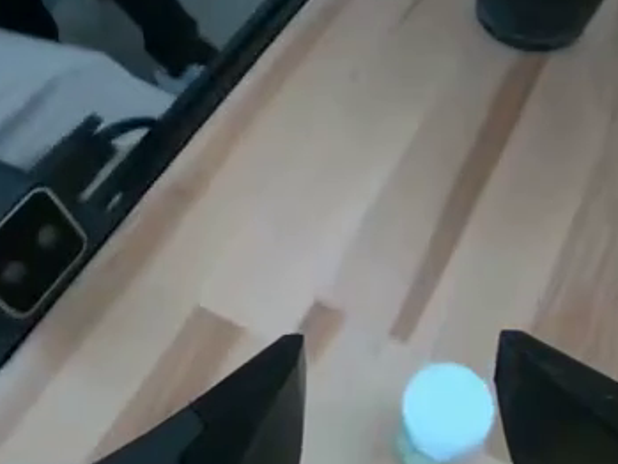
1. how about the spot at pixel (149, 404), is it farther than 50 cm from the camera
no
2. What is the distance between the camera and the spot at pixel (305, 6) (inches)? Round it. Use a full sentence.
The camera sees the spot at pixel (305, 6) at a depth of 14 in.
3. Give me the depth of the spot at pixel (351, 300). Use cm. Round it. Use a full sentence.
Seen from the camera, the spot at pixel (351, 300) lies at a depth of 26 cm.
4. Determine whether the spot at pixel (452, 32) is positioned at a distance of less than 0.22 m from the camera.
no
